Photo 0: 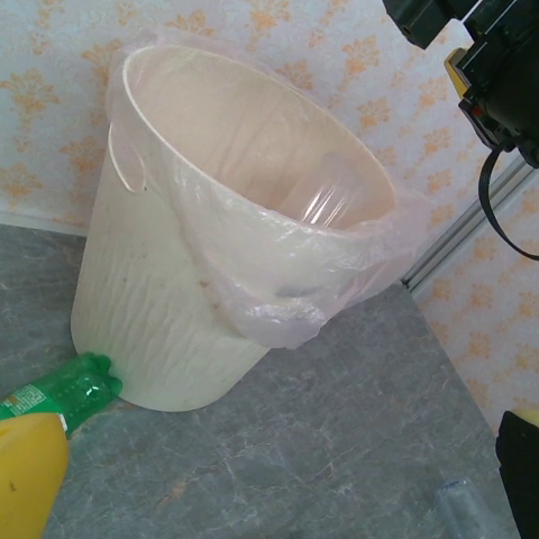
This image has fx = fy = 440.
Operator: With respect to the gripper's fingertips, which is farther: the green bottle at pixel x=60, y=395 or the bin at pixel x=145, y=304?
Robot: green bottle
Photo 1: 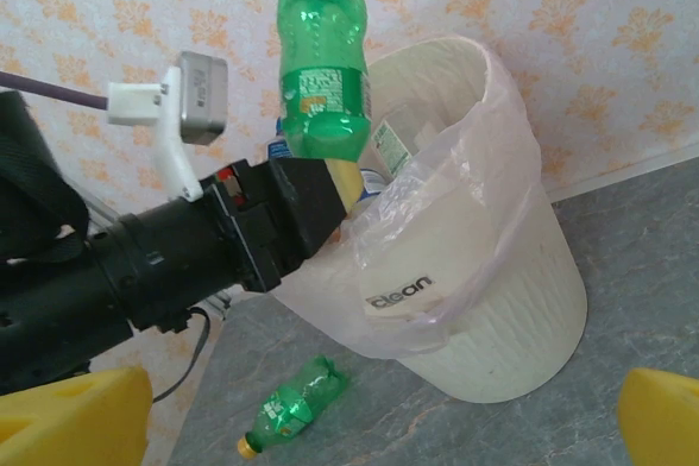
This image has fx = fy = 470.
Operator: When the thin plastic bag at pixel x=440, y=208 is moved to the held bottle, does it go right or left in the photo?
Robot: left
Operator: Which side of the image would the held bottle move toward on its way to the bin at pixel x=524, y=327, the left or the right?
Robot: right
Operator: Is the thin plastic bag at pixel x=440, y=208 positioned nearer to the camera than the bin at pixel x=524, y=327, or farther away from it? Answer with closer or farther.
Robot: closer
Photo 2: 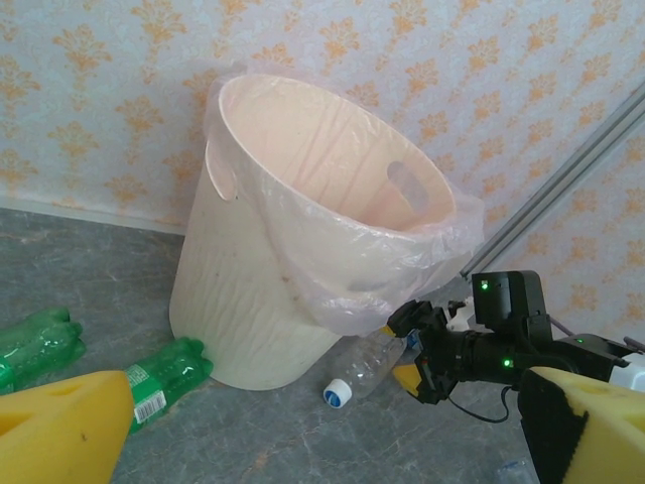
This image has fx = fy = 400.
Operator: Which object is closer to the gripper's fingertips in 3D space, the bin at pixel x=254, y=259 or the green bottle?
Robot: bin
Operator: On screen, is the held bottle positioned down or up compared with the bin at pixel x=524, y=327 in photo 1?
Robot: up
